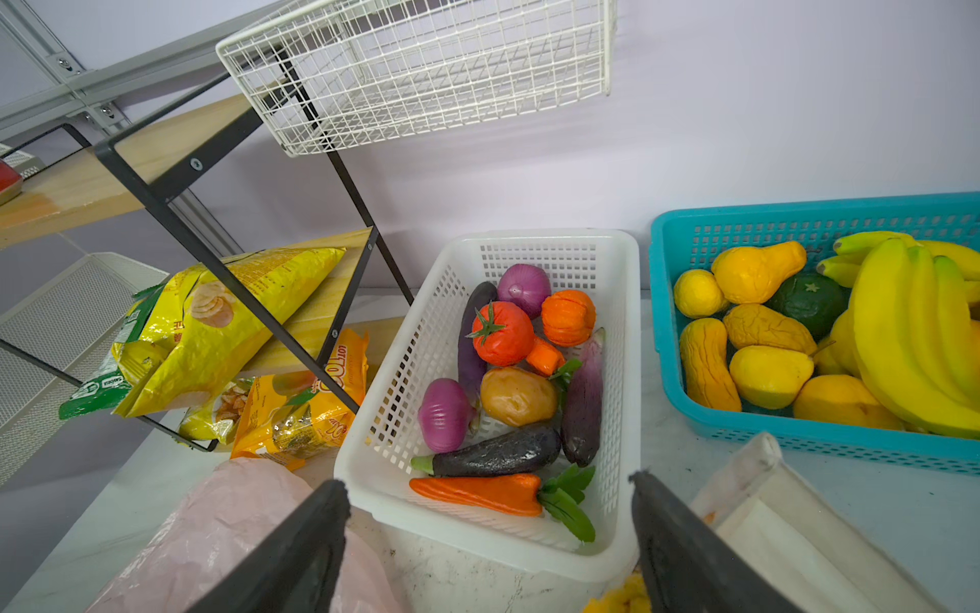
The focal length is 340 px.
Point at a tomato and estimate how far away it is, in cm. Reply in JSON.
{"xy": [500, 333], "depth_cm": 39.3}
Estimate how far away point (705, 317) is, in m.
0.417
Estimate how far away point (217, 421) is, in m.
0.459
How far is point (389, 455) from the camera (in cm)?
36.8
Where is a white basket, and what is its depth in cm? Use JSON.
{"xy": [478, 535], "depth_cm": 25.7}
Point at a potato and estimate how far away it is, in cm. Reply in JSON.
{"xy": [517, 395], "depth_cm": 37.4}
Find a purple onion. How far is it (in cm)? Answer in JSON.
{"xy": [444, 414], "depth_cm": 36.7}
